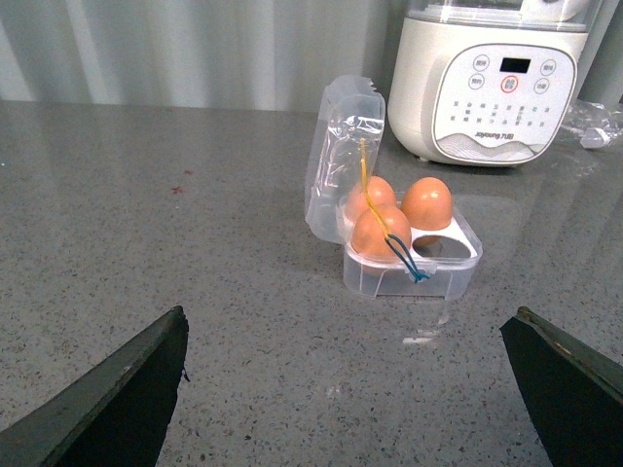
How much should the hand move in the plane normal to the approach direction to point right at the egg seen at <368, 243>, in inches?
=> right: 1.2 inches; down: 2.5 inches
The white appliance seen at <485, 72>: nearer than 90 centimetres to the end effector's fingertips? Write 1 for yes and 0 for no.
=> 1
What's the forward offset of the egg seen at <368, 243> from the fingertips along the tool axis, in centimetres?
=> 14.8 centimetres
